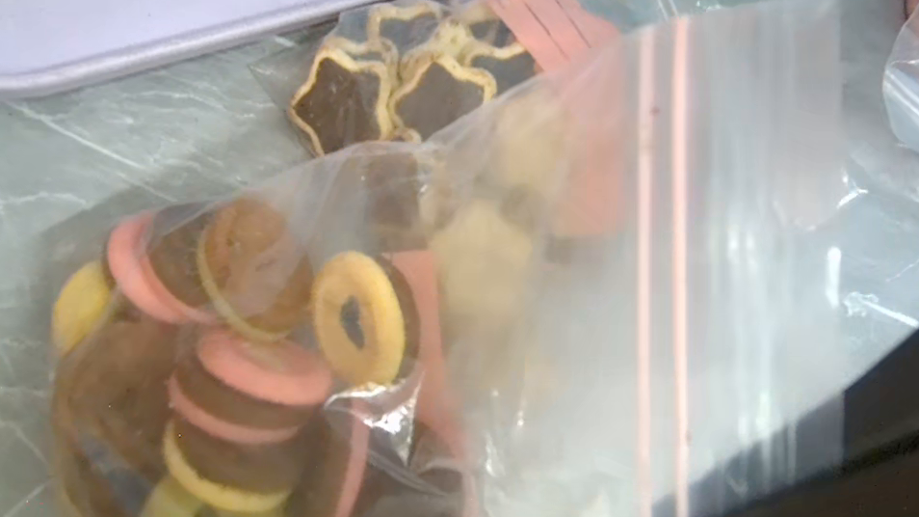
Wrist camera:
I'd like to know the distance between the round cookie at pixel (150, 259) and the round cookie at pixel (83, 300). 1.8 centimetres
